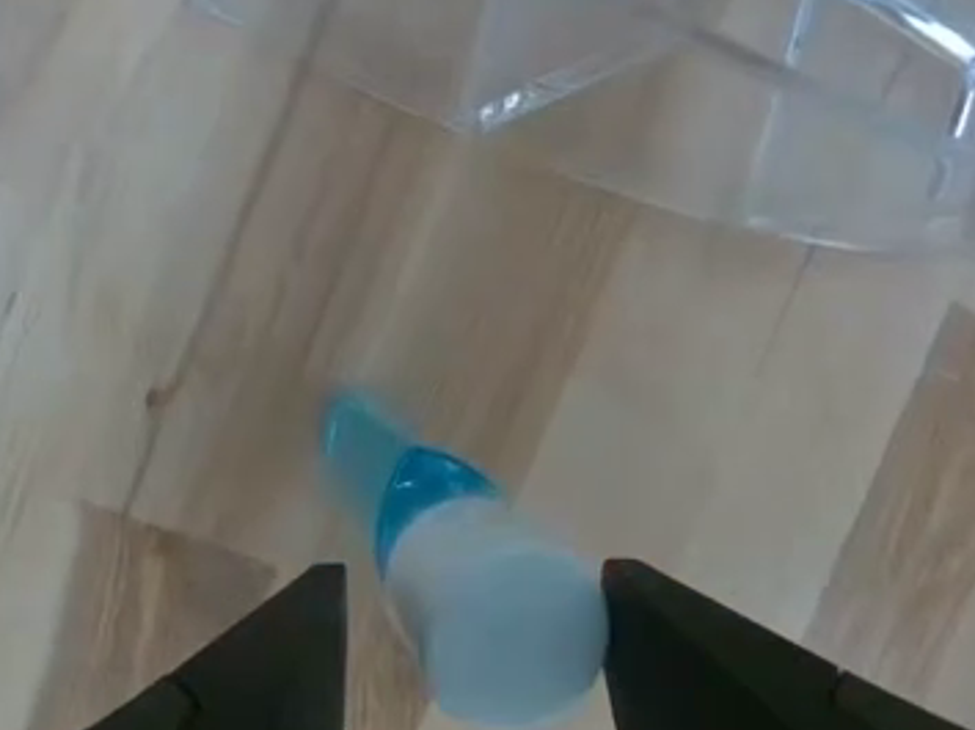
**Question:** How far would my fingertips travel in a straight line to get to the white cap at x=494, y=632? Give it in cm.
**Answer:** 1.0 cm

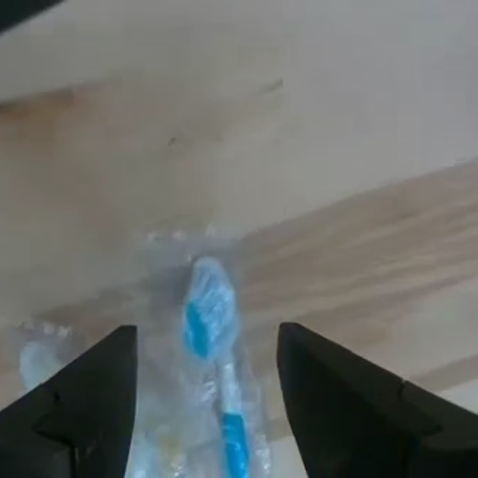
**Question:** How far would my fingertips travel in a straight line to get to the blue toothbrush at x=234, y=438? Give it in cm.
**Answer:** 7.9 cm

